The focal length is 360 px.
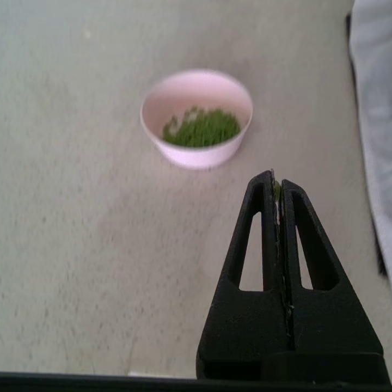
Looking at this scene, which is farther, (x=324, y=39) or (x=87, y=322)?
(x=324, y=39)

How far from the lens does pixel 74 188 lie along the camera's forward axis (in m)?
0.392

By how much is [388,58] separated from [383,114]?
3.95 inches

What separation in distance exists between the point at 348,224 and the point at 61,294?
281mm

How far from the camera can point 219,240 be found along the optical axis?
34.8 cm

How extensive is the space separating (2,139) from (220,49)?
0.308 metres

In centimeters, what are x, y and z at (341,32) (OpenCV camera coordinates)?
(22.5, -25.3, 52.6)

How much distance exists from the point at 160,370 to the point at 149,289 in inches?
2.73

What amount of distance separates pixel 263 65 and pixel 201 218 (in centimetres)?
26.3

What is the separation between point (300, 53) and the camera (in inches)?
19.94

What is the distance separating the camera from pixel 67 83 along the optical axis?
0.486 m

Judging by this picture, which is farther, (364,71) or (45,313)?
(364,71)

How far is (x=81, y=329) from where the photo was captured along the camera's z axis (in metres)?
0.313

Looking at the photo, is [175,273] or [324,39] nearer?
[175,273]

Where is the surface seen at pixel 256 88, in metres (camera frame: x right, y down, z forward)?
(0.082, -0.144, 0.469)

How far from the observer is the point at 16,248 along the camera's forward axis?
359mm

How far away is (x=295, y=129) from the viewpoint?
42.4cm

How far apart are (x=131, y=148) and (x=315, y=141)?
21.5 centimetres

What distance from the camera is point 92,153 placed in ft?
1.370

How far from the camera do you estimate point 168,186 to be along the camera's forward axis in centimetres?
38.7

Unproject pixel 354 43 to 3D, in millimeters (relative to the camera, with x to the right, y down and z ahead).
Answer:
(228, -219, 488)
